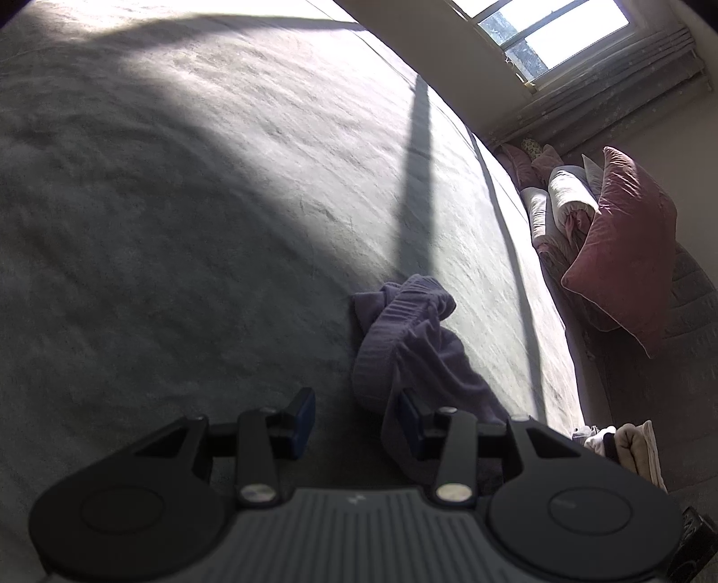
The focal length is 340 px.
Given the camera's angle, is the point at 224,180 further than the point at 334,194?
No

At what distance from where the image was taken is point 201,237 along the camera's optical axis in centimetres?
16.2

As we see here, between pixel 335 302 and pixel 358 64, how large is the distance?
0.624 meters

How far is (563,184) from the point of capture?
988mm

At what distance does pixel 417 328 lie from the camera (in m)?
0.178

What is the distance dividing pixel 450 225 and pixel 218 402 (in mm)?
396

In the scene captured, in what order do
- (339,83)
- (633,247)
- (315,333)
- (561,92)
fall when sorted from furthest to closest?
(561,92), (633,247), (339,83), (315,333)

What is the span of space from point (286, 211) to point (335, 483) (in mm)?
173

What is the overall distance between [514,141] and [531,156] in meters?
0.271

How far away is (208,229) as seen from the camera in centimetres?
16.7

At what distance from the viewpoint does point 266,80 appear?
0.916 ft

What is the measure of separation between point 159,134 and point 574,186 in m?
1.243

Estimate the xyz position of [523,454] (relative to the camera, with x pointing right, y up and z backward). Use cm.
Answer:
(4.1, -3.4, -7.0)

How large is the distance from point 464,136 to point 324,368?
3.724ft

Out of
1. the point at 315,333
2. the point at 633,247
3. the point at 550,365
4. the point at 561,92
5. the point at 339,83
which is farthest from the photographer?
the point at 561,92

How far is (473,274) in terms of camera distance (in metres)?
0.423

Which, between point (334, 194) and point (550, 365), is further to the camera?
point (550, 365)

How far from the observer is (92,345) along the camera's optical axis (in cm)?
10.4

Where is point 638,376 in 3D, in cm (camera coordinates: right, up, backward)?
(95.9, -20.3, -83.0)

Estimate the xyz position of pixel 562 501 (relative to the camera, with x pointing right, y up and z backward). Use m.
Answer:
(0.043, -0.038, -0.052)

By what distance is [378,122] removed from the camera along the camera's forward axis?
0.434 metres

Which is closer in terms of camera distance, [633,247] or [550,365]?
[550,365]

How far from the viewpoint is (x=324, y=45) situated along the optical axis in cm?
48.0
